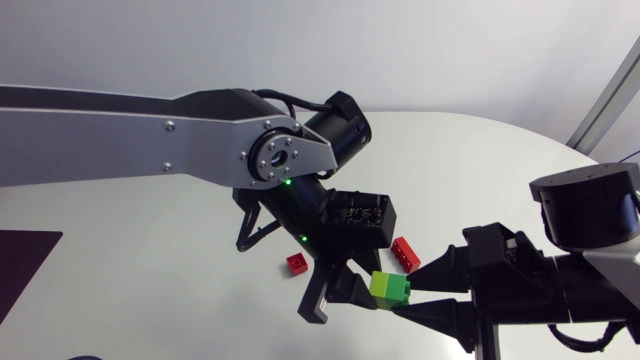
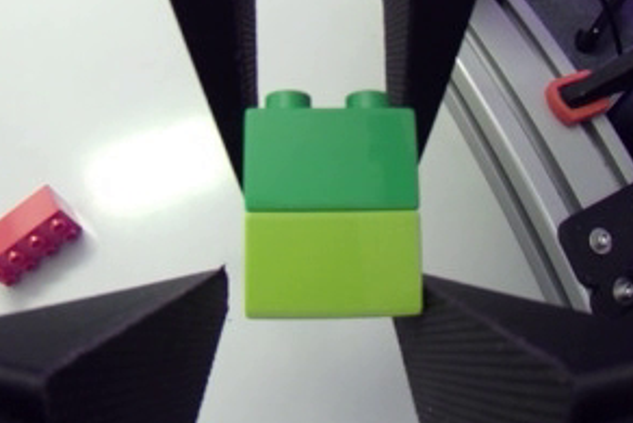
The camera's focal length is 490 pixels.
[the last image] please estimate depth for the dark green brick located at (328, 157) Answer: Roughly 3.5 inches
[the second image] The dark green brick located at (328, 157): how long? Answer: Roughly 1.2 inches
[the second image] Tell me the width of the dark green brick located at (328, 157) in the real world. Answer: Roughly 0.7 inches
